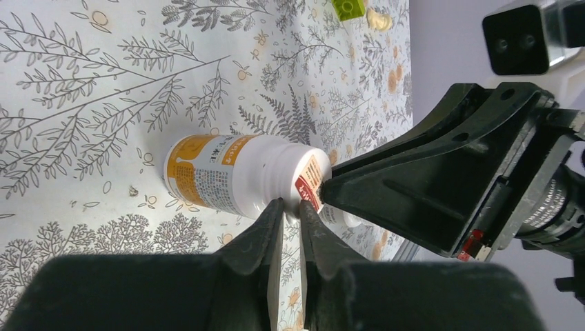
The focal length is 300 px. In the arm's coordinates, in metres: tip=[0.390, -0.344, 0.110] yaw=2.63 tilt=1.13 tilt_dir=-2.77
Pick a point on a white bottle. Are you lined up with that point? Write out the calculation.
White bottle: at (230, 172)
Where the gripper would land if it went straight down: (176, 186)
Error right in the picture: about -0.009 m, after correcting for the viewing angle (in raw pixels, the point is right of the landing spot)
Error up in the picture: about 0.014 m
Picture right, in the arm's axes = (cos(yaw), sin(yaw)) = (cos(2.63), sin(2.63)) = (-0.872, 0.490)
Picture up, in the arm's axes = (-sin(yaw), cos(yaw)) = (-0.490, -0.872)
Move = error right * picture right + error up * picture up = -0.009 * (-0.872, 0.490) + 0.014 * (-0.490, -0.872) = (0.001, -0.017) m
Target = tip + move = (0.390, -0.344) + (0.001, -0.017) = (0.391, -0.361) m
Distance to move = sqrt(0.001^2 + (-0.017)^2) = 0.017 m
Lined up (within 0.02 m)? 0.017 < 0.02, so yes
